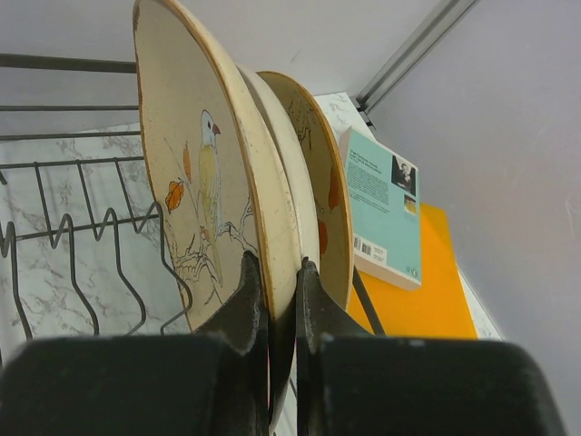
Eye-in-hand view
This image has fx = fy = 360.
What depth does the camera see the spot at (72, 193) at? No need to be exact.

Seen from the camera, the spot at (72, 193) lies at a depth of 31 centimeters.

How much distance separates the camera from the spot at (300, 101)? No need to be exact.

Relative to the camera, the spot at (300, 101) sits at a depth of 19 centimeters.

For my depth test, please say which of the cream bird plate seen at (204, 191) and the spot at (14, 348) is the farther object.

Measured from the camera, the farther of the cream bird plate seen at (204, 191) and the spot at (14, 348) is the spot at (14, 348).

